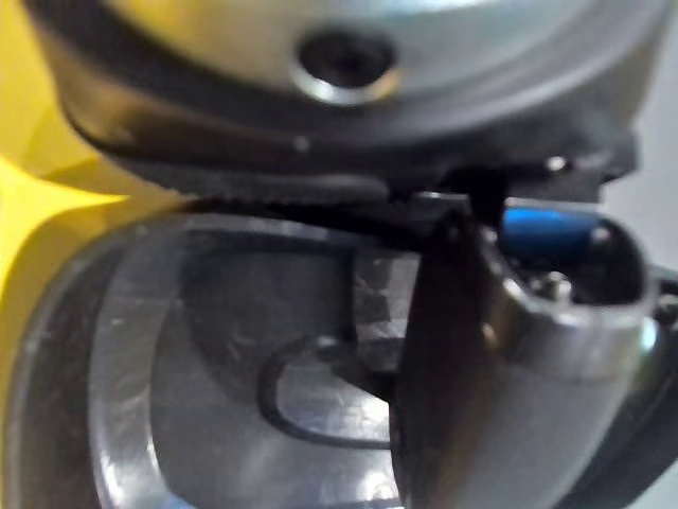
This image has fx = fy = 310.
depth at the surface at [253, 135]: 4.9cm
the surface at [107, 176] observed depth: 8.2cm
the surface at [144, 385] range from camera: 10.0cm
